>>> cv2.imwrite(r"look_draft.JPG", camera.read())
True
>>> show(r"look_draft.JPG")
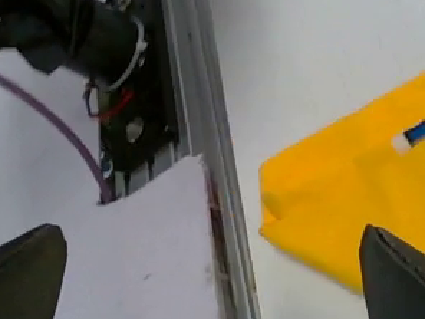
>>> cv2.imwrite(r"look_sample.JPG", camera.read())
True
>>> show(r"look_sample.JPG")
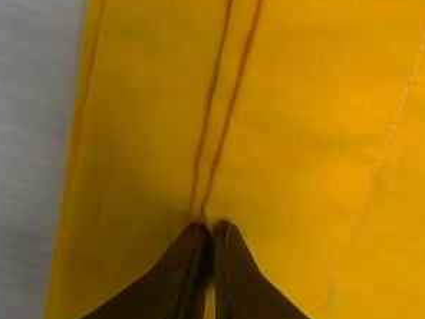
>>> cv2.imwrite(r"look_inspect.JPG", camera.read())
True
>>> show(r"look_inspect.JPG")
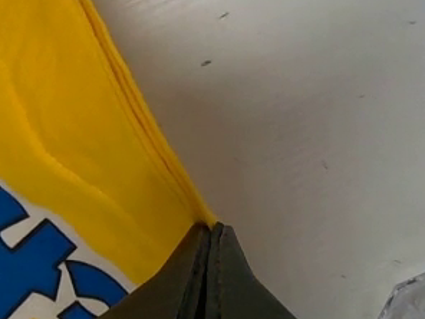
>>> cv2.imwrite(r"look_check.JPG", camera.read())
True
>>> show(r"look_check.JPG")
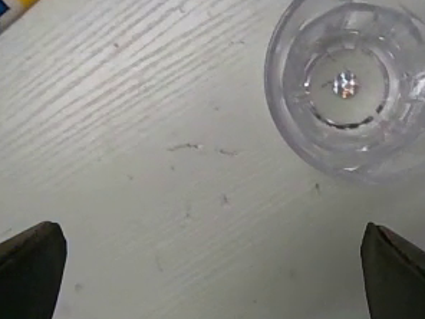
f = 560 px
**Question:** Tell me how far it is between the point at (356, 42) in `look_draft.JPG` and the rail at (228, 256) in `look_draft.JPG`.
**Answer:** roughly 146 millimeters

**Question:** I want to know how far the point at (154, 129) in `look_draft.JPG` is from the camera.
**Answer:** roughly 434 millimeters

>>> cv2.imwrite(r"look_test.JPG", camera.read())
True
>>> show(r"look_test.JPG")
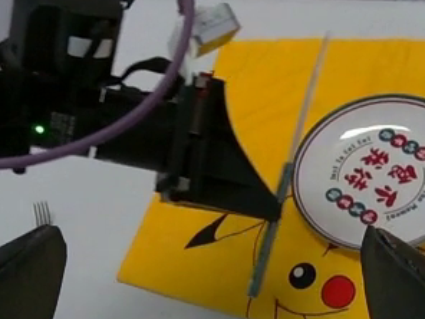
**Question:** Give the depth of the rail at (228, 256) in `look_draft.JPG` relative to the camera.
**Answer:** roughly 339 millimeters

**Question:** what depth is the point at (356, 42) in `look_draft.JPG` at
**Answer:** roughly 319 millimeters

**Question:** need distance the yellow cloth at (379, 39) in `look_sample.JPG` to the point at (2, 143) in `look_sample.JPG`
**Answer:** roughly 91 millimeters

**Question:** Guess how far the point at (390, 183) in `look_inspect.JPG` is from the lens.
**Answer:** roughly 272 millimeters

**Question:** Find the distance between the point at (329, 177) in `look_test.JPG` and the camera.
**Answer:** roughly 636 millimeters

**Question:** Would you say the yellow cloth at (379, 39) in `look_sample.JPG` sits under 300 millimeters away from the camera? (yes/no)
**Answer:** yes

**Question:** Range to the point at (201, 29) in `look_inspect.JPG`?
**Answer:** roughly 246 millimeters

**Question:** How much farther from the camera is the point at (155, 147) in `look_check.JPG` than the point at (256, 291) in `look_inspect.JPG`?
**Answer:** 216 millimeters

